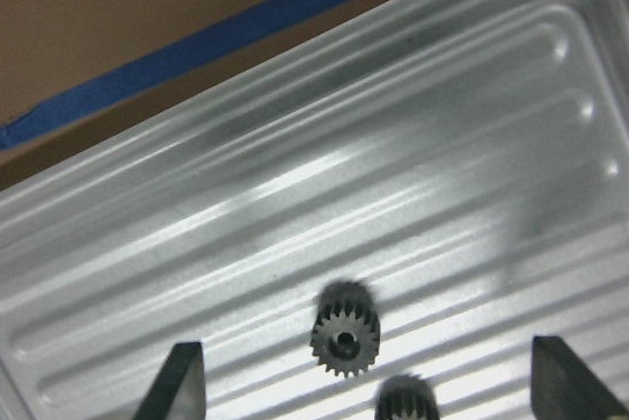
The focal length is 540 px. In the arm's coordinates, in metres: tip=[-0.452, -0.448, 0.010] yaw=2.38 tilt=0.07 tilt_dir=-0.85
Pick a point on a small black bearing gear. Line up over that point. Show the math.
Small black bearing gear: pixel (346, 332)
Going straight down, the gripper lands at: (364, 347)
Offset right in the image ~ -0.006 m
Offset up in the image ~ 0.003 m
Image right, in the arm's axes = (cos(yaw), sin(yaw)) = (cos(2.38), sin(2.38)) = (-0.724, 0.690)
Image up, in the arm's axes = (-sin(yaw), cos(yaw)) = (-0.690, -0.724)
Move = offset right * image right + offset up * image up = -0.006 * (-0.724, 0.690) + 0.003 * (-0.690, -0.724) = (0.002, -0.006) m
Target = tip + move = (-0.452, -0.448) + (0.002, -0.006) = (-0.450, -0.454) m
Distance to move = sqrt(0.002**2 + (-0.006)**2) = 0.006 m
Already lined up (within 0.02 m)? 0.006 < 0.02, so yes
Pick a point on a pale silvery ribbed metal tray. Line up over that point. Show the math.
Pale silvery ribbed metal tray: pixel (473, 151)
Going straight down, the gripper lands at: (364, 347)
Offset right in the image ~ 0.033 m
Offset up in the image ~ 0.058 m
Image right, in the arm's axes = (cos(yaw), sin(yaw)) = (cos(2.38), sin(2.38)) = (-0.724, 0.690)
Image up, in the arm's axes = (-sin(yaw), cos(yaw)) = (-0.690, -0.724)
Move = offset right * image right + offset up * image up = 0.033 * (-0.724, 0.690) + 0.058 * (-0.690, -0.724) = (-0.064, -0.019) m
Target = tip + move = (-0.452, -0.448) + (-0.064, -0.019) = (-0.516, -0.467) m
Distance to move = sqrt((-0.064)**2 + (-0.019)**2) = 0.067 m
Already lined up (within 0.02 m)? 0.067 >= 0.02, so no
